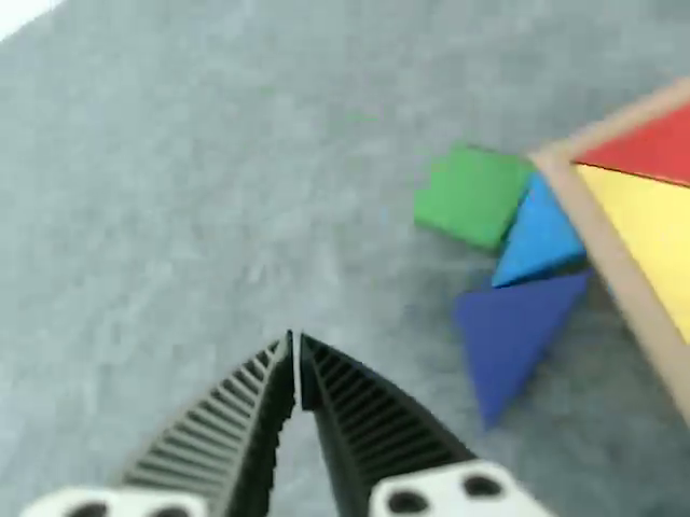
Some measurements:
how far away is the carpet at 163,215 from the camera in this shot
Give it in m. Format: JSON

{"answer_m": 0.247}

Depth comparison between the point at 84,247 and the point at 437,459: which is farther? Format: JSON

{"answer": "point at 84,247"}

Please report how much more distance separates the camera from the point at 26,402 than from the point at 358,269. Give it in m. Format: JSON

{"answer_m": 0.047}

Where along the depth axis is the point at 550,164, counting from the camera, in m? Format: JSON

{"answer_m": 0.179}

